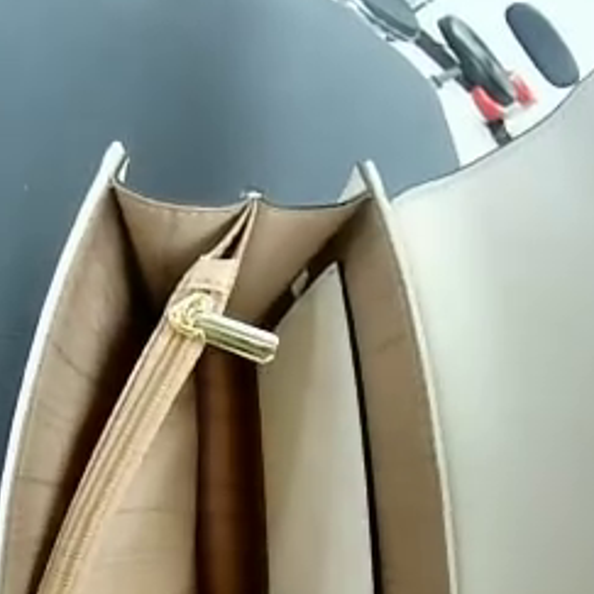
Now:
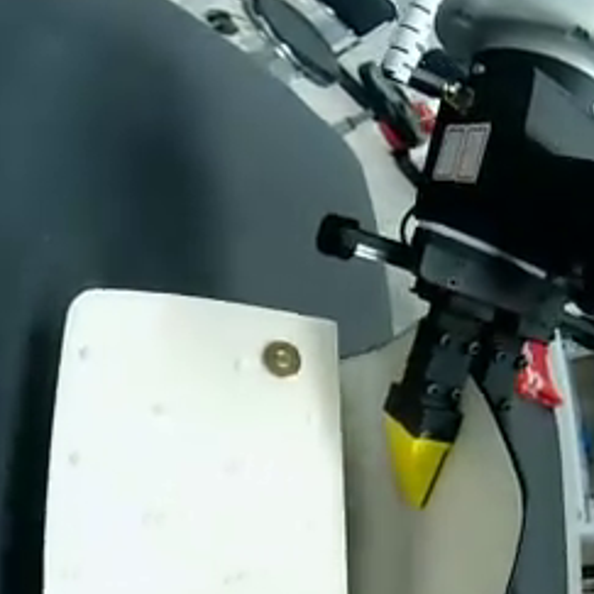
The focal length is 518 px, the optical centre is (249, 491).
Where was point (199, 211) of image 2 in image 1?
[207, 108]
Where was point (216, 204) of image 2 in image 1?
[233, 102]
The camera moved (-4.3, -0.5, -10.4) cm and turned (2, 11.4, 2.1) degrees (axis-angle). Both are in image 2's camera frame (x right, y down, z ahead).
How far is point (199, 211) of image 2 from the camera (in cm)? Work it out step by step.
Match in image 1: (207, 108)
Lens distortion: too large to triangulate
Depth by eye ≈ 33.9 cm
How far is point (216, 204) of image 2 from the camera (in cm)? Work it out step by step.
Match in image 1: (233, 102)
Lens distortion: too large to triangulate
Depth by eye ≈ 35.5 cm
